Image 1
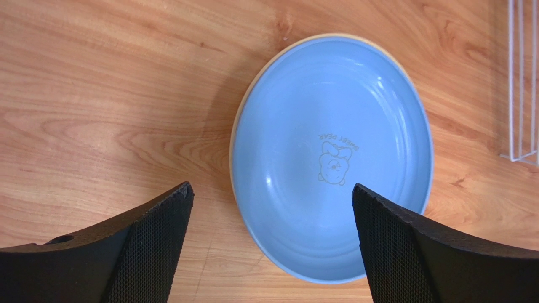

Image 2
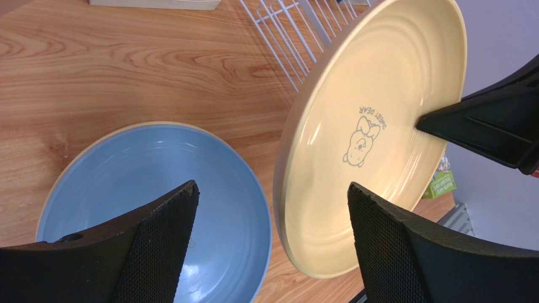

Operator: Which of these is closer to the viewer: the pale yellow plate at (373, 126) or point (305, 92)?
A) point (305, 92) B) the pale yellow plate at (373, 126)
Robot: A
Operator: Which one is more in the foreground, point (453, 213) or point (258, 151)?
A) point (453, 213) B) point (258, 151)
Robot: B
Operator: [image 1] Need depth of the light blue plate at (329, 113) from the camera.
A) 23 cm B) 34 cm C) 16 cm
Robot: A
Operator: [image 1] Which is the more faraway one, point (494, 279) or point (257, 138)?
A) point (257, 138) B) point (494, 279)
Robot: A
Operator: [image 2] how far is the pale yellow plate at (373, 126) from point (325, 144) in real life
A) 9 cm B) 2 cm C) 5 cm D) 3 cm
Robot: C
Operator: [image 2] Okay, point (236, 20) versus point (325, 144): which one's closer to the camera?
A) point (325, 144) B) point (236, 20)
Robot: A
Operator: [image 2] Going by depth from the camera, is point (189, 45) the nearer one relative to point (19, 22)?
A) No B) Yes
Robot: A
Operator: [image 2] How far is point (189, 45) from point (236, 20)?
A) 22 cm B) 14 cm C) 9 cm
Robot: C
